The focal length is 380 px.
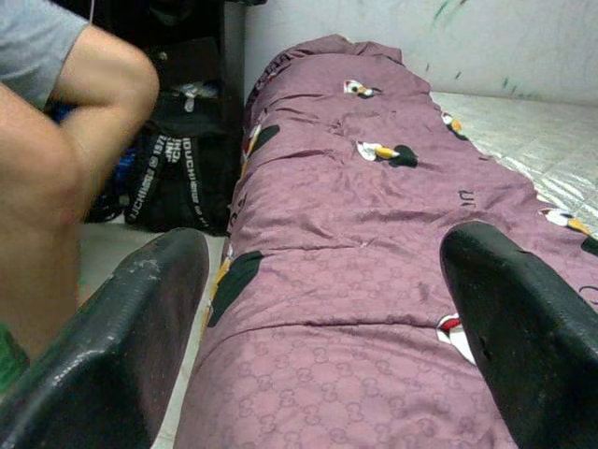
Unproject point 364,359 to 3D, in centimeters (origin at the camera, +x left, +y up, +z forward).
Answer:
(-5.6, -11.7, 32.7)

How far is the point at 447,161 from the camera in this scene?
29.74 inches

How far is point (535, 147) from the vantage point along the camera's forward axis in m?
0.960

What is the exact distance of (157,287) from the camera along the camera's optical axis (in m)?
0.069

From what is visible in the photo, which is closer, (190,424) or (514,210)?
(190,424)

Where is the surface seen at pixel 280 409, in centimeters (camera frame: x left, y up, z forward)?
(1.5, -14.0, 28.7)

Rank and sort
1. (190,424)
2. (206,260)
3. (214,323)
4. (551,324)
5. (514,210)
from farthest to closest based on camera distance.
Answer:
(514,210), (214,323), (190,424), (206,260), (551,324)

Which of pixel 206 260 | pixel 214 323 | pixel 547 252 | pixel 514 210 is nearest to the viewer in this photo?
pixel 206 260

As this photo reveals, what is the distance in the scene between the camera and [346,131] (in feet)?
2.817

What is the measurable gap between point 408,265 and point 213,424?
268 mm

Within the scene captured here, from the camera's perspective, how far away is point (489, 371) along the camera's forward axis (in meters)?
0.081

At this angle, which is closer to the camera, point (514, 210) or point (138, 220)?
point (514, 210)

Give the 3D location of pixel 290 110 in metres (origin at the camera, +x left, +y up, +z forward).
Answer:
(0.025, 0.279, 0.947)

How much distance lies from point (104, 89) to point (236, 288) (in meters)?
0.518

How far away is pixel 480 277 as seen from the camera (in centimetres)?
8.2

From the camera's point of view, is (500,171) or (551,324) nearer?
(551,324)

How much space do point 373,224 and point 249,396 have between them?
11.48 inches

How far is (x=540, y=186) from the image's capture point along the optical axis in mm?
748

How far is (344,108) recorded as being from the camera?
3.283ft

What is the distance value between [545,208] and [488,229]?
0.629 metres

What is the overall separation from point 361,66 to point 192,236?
50.12 inches

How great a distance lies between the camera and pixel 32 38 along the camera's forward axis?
2.184 feet

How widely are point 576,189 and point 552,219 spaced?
255mm
